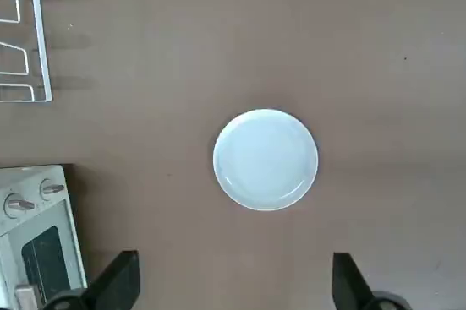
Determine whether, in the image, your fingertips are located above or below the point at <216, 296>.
above
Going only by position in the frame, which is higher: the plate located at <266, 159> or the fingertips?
the plate located at <266, 159>
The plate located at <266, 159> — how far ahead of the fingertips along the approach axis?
17.1 inches
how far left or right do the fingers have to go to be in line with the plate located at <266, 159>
0.9 inches right
